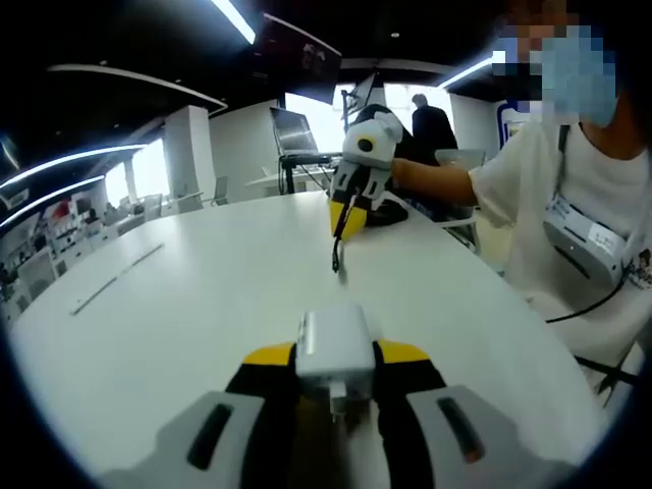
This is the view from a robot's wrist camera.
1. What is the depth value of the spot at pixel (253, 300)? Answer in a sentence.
The distance between the lens and the spot at pixel (253, 300) is 0.187 metres.
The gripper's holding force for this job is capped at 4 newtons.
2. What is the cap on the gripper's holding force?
4 newtons
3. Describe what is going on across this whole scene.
In an office-like room with bright strip lights, a gripper with black and yellow jaws holds a small white block over a pale table. Across the table, a person in a white T-shirt and face mask has an arm extended to a second white, black and yellow device. Screens, chairs and another person in dark clothing can be seen in the background.
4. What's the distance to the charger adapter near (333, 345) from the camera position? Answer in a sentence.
The charger adapter near (333, 345) is at a depth of 0.084 metres.
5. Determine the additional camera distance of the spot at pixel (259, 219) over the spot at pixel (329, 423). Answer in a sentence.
The spot at pixel (259, 219) sits deeper in the scene than the spot at pixel (329, 423), by 0.404 metres.
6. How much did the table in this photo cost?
The photo gives no way to tell what the table cost.
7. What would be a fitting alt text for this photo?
A wide-angle view of a gripper holding a small white block over a pale table, with a masked person using a second device opposite.
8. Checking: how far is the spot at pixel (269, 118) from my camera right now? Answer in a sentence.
The scene depth at the spot at pixel (269, 118) is 4.141 metres.
